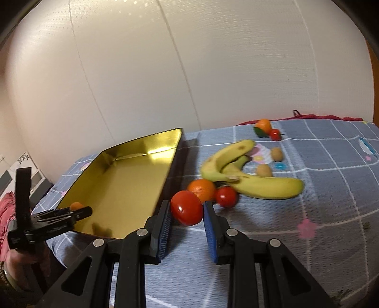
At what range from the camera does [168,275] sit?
0.434 feet

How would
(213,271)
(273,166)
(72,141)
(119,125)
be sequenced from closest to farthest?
1. (213,271)
2. (273,166)
3. (119,125)
4. (72,141)

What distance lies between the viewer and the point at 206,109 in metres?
0.42

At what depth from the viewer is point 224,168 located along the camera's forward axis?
238 millimetres

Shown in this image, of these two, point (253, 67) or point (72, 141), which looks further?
point (72, 141)

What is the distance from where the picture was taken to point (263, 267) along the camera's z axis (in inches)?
2.27

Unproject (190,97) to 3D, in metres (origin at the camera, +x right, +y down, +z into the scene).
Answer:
(0.013, -0.204, 0.404)

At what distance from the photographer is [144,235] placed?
0.246ft

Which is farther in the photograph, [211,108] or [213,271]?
[211,108]

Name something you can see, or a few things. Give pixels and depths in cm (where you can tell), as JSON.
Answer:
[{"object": "red tomato", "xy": [187, 208], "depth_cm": 11.2}, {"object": "small tomato", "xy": [226, 196], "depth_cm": 18.2}, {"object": "small red fruit", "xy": [275, 134], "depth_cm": 26.7}, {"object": "tray", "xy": [166, 175]}, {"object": "grey checked cloth", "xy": [320, 190]}, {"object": "orange fruit", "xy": [75, 205], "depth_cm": 21.2}]

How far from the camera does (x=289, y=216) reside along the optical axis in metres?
0.14

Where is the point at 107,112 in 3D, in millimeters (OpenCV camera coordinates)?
(-325, -217, 511)

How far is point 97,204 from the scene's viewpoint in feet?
0.92

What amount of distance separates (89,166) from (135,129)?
0.791 ft

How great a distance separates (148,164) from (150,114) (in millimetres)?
215

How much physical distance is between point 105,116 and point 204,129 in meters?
0.41

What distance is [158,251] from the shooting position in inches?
2.69

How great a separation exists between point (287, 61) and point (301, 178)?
325 millimetres
